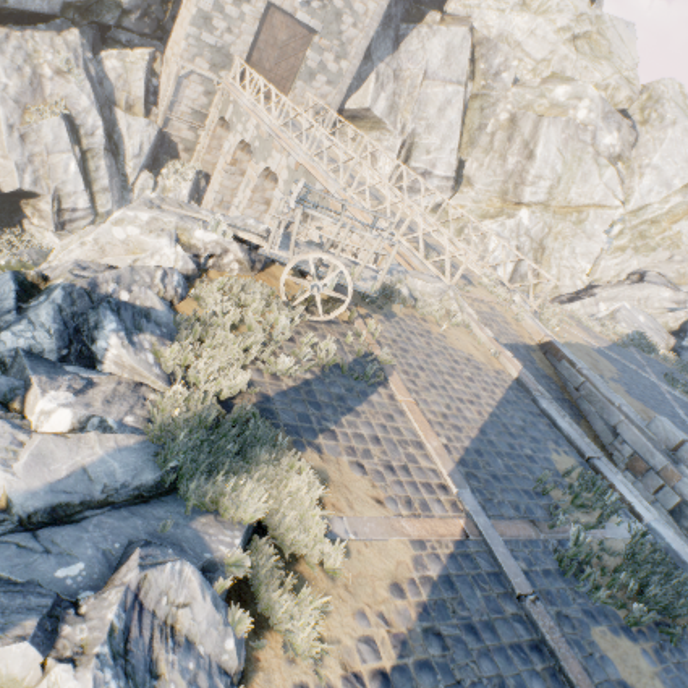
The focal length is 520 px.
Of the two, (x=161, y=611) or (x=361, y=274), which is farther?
(x=361, y=274)

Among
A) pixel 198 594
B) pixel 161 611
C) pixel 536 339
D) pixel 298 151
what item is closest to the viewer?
pixel 161 611

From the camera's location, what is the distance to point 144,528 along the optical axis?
12.8 feet

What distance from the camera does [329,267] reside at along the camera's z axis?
844 cm

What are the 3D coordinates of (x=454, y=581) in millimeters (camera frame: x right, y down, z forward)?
(1151, 2497, 5513)

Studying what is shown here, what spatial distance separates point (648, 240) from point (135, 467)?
3266 centimetres

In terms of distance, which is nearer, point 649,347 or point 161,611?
point 161,611

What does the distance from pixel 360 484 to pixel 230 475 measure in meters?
1.83

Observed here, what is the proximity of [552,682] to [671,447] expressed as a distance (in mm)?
8817

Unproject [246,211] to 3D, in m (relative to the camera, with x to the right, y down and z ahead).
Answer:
(-4.34, -5.93, 22.88)

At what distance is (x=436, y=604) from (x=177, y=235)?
608 centimetres

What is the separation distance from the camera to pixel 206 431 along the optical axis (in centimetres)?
509

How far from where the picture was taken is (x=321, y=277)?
337 inches

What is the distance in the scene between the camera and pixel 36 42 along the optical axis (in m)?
20.3

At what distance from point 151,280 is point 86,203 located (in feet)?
61.0

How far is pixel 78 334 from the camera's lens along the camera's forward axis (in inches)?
216

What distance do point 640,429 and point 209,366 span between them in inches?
433

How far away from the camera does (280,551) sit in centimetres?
474

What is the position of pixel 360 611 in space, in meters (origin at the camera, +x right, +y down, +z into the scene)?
(0.14, 2.37, 4.65)

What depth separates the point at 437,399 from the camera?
28.7ft

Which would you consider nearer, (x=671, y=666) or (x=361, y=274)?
(x=671, y=666)

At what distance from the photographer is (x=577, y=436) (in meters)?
10.1

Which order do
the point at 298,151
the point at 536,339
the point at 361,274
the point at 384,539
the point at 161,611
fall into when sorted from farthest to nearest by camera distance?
the point at 298,151
the point at 536,339
the point at 361,274
the point at 384,539
the point at 161,611
